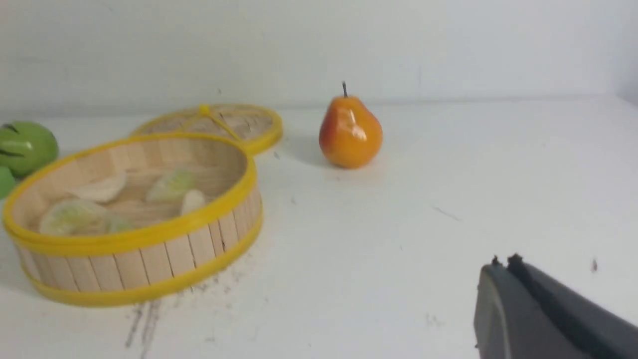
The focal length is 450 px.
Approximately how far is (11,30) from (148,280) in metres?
0.606

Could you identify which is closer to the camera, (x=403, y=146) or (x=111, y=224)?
(x=111, y=224)

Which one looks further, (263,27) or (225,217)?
(263,27)

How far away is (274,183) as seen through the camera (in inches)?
21.55

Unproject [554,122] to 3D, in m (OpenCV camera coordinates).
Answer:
(0.331, -0.096, 0.667)

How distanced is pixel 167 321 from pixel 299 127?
42.0 cm

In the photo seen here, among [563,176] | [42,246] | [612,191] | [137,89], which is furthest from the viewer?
[137,89]

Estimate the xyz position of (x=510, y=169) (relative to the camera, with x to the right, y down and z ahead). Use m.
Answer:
(0.217, -0.022, 0.544)

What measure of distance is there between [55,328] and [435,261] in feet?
1.018

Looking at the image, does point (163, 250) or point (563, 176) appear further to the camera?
point (563, 176)

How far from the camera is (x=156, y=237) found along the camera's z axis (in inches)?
13.76

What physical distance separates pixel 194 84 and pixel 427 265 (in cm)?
54.4

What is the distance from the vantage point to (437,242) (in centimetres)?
42.1

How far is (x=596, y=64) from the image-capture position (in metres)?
0.737

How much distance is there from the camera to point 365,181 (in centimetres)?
53.8

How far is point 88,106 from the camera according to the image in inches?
31.04

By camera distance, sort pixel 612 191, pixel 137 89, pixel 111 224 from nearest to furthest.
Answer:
pixel 111 224, pixel 612 191, pixel 137 89

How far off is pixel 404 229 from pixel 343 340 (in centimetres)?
15.4

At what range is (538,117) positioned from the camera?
27.22 inches

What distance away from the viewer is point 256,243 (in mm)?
436

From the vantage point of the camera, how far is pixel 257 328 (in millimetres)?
337

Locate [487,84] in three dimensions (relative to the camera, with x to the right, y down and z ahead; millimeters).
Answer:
(264, -173, 755)

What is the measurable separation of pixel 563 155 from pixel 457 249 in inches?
10.08
